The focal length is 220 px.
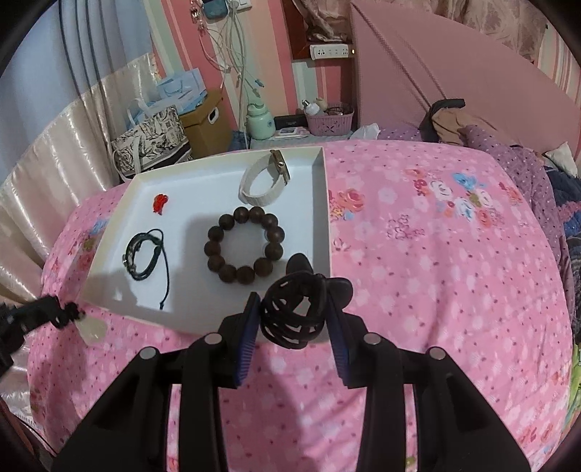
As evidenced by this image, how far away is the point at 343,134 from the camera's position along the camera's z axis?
83.3cm

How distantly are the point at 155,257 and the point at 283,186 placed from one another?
7.62 inches

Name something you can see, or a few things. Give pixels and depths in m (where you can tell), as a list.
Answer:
- pink flowered bedspread (436, 272): 0.194 m
- white tray (323, 189)
- white band (263, 180)
- small red trinket (161, 202): 0.303 m
- lilac basket (329, 122): 0.792 m
- black cord bracelet (145, 256)

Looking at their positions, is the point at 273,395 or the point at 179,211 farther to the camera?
the point at 179,211

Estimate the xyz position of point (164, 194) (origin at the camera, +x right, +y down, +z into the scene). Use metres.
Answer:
(-0.210, -0.074, 0.325)

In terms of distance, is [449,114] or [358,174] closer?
[358,174]

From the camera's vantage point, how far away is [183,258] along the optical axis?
254 millimetres

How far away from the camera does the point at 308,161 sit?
303mm

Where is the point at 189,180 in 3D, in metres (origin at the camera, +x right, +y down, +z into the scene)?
(-0.166, -0.095, 0.331)

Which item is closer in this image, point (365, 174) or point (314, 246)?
point (314, 246)

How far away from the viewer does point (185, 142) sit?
62.8 cm

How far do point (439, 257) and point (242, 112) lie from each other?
97.2cm

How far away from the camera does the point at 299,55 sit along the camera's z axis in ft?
2.134

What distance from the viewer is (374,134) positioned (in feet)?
2.291

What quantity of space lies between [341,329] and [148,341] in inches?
9.18

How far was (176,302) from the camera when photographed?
0.223 m

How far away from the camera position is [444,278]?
0.619ft

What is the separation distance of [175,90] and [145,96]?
207 millimetres
